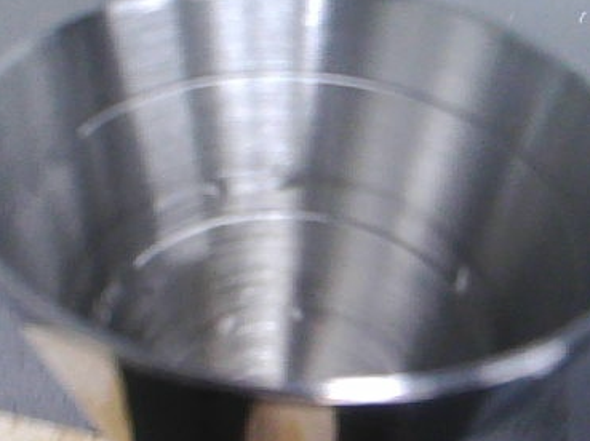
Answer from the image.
<question>How far from the point at <127, 91> is the point at <538, 152>?
[a] 5.5 centimetres
[b] 7.9 centimetres</question>
<answer>a</answer>
<question>dist the point at <333, 374> to the point at <317, 103>?
[a] 4.7 centimetres
[b] 9.7 centimetres
[c] 2.3 centimetres
[d] 19.8 centimetres</question>
<answer>a</answer>
<question>Kindly provide the distance between the point at <82, 313> and the point at <429, 115>.
[a] 10.7 centimetres
[b] 5.6 centimetres</question>
<answer>b</answer>
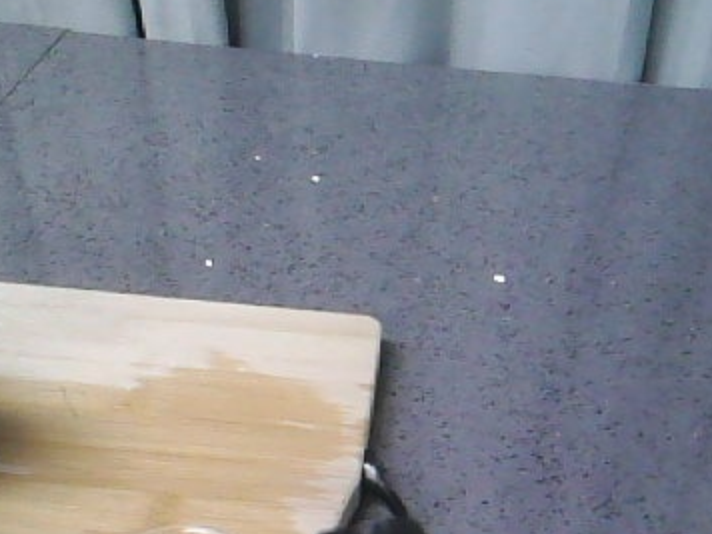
<question>How far from the point at <71, 287> is the point at <297, 427>?
[a] 7.6 centimetres
[b] 16.6 centimetres
[c] 36.2 centimetres</question>
<answer>b</answer>
<question>dist the point at <67, 105> to the point at <423, 71>?
[a] 24.2 centimetres
[b] 16.0 centimetres</question>
<answer>a</answer>
<question>Kindly provide the distance between the point at <537, 533> and the point at <645, 281>.
[a] 9.6 centimetres
[b] 18.2 centimetres</question>
<answer>b</answer>
